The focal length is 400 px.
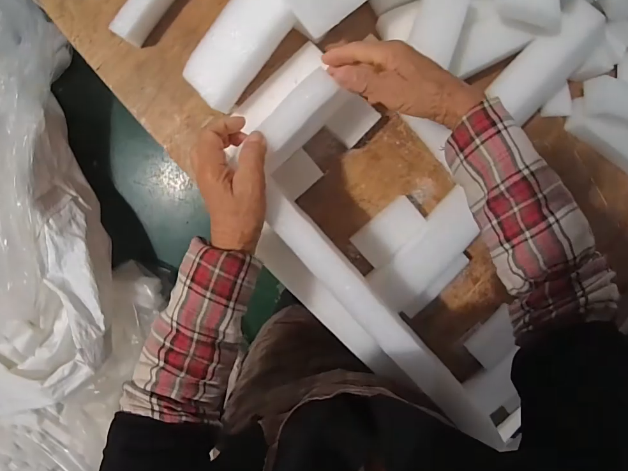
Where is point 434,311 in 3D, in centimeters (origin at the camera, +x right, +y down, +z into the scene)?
(16.1, 10.3, 50.1)

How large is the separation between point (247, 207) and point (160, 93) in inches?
9.51

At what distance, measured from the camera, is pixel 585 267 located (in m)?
0.246

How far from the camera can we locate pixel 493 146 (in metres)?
0.274

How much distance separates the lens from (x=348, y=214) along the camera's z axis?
1.567ft

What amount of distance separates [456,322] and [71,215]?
3.116 ft

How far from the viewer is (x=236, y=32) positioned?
36.6 centimetres

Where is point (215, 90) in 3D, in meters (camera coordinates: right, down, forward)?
(-0.103, -0.153, 0.385)

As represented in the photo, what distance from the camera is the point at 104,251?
3.206 ft

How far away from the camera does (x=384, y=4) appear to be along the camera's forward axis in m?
0.420

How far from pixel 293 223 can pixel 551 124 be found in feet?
1.318

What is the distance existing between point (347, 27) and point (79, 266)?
868 mm

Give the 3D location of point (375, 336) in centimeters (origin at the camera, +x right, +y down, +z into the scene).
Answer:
(6.1, 9.9, 37.3)

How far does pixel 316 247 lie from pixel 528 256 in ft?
0.614

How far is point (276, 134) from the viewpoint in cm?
34.5

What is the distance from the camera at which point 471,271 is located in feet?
1.626

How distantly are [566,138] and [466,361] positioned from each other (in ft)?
1.124

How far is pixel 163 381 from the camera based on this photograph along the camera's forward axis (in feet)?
1.026
